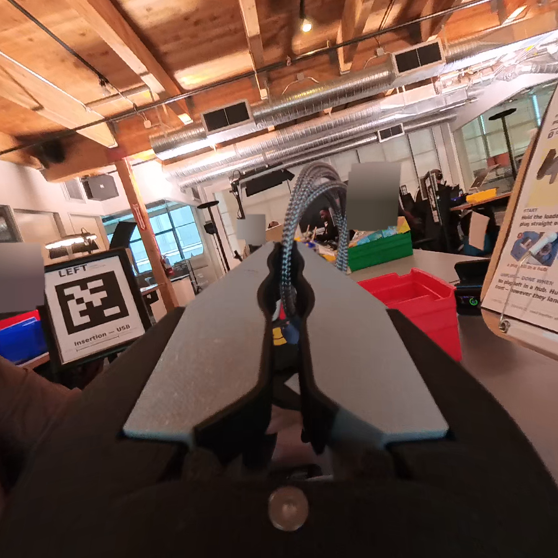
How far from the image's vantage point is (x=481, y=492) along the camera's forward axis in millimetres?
55

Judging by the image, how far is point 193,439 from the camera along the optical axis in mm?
64

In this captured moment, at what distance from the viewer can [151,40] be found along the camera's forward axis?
145.37 inches

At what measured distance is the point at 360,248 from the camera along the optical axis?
139.3 cm

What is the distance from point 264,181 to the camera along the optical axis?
190.2cm

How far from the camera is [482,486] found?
56 millimetres

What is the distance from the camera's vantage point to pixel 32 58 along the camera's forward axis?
348.0cm

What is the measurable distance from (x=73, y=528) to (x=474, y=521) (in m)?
0.059

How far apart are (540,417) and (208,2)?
4.292 meters

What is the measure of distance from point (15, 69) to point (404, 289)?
4.553 metres

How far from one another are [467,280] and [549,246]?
0.338m

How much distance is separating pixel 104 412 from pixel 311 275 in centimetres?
6.7

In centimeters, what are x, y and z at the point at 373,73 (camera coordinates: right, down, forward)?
(129.7, -277.7, 450.1)

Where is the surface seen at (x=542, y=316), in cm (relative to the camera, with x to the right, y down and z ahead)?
(22.3, 3.2, 27.9)

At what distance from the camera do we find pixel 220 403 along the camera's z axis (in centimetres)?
7.0

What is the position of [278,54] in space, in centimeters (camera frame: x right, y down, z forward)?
(0.7, -310.9, 464.0)

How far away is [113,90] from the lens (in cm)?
435.7
